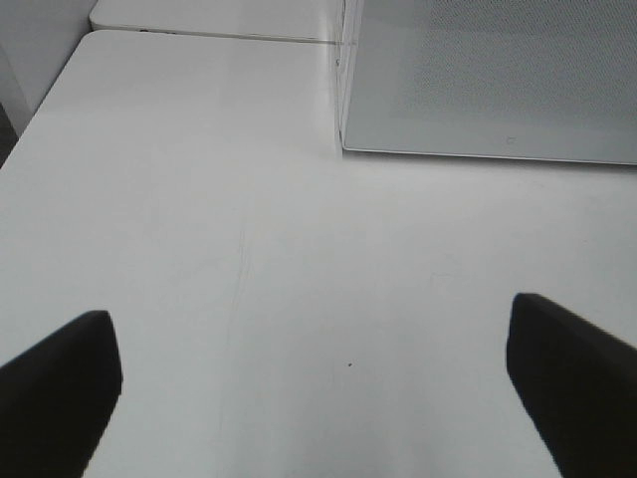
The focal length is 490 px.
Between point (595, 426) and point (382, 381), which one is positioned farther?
point (382, 381)

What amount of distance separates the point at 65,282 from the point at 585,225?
495mm

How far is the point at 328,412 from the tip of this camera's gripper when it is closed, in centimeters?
26.4

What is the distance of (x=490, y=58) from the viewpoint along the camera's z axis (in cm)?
46.9

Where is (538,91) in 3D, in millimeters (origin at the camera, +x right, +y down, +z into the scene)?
(221, -126, 493)

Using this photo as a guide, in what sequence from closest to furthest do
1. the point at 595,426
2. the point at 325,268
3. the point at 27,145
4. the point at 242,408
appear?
the point at 595,426 < the point at 242,408 < the point at 325,268 < the point at 27,145

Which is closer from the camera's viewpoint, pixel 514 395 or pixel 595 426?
pixel 595 426

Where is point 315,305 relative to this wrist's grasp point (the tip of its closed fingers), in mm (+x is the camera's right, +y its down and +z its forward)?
(-1, 44, 303)

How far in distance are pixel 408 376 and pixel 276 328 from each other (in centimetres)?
11.2

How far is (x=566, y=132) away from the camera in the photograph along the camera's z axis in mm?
529

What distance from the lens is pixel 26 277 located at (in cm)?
43.9

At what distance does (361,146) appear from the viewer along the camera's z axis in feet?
1.804

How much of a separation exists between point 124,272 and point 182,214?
0.270ft

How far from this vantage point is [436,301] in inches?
16.89

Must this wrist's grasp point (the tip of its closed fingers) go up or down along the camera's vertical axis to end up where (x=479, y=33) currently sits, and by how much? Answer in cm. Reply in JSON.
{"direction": "up", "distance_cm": 19.9}

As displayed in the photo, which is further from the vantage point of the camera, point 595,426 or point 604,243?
point 604,243

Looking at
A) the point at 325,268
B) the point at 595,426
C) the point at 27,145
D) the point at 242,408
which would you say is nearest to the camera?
the point at 595,426

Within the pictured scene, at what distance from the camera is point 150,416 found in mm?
356

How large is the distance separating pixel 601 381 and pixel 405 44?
16.40 inches

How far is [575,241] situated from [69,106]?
60.4 centimetres

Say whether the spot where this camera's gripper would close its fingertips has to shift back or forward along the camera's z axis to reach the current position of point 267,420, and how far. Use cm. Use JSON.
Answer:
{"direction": "forward", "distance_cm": 23.4}

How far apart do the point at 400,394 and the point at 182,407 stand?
0.528 feet

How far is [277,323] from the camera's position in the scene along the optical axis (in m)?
0.410

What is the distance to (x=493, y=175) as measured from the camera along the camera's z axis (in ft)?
1.778

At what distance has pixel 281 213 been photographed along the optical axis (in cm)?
49.9

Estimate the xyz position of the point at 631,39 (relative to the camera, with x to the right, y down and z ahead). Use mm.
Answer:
(286, -162, 450)

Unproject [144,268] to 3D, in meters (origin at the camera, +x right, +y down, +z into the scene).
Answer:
(-0.156, 0.046, 0.447)
